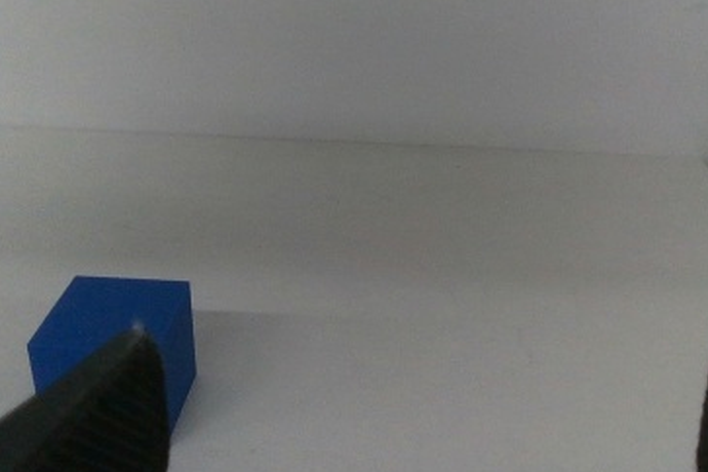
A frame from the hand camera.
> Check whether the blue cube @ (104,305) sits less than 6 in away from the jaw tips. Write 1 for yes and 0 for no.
0
